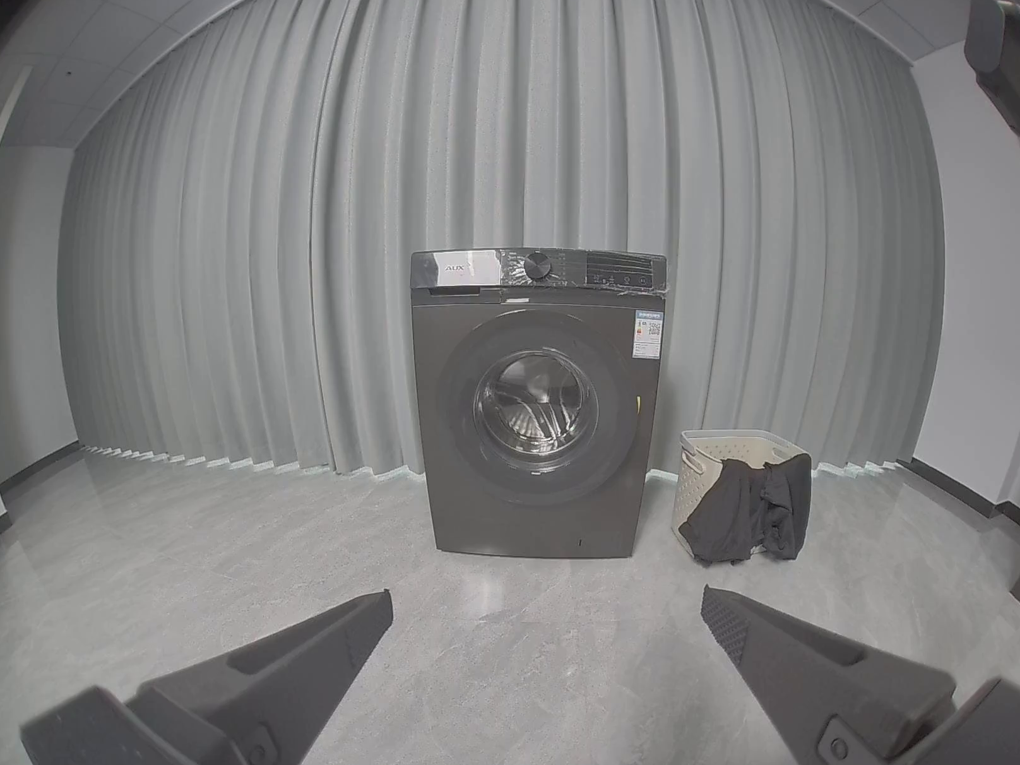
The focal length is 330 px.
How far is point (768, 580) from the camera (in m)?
0.809
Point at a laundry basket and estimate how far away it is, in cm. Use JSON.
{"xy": [752, 445], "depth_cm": 105.0}
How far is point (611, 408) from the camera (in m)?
0.752
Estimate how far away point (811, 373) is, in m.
1.253
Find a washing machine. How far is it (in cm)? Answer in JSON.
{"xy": [538, 348], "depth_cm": 74.0}
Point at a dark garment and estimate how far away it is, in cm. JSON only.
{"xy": [752, 506], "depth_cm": 80.0}
